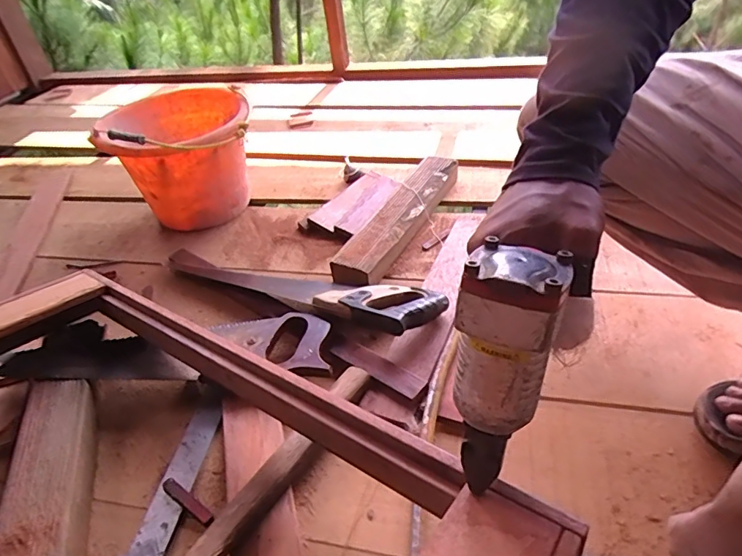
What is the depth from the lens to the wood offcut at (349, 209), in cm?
88.4
